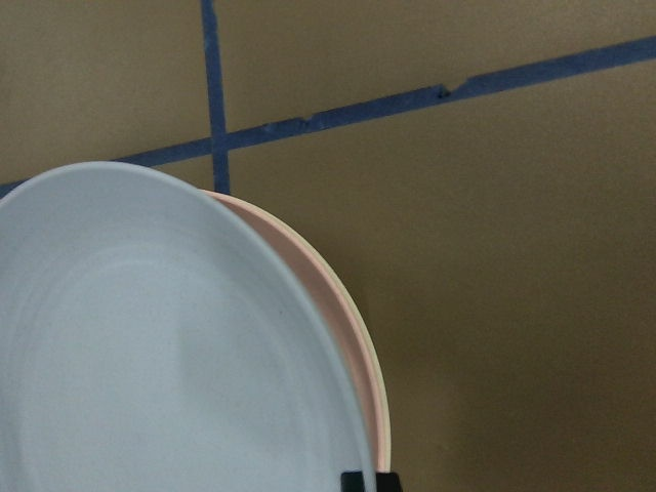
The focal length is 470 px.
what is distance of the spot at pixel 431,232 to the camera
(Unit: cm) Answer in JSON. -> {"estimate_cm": 22.8}
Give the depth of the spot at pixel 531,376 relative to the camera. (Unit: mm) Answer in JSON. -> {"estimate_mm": 210}
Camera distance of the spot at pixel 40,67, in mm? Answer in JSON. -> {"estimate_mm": 327}
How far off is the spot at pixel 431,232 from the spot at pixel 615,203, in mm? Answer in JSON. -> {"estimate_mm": 79}
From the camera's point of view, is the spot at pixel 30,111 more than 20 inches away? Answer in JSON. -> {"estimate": false}
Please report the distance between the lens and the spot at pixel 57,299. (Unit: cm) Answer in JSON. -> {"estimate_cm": 20.4}
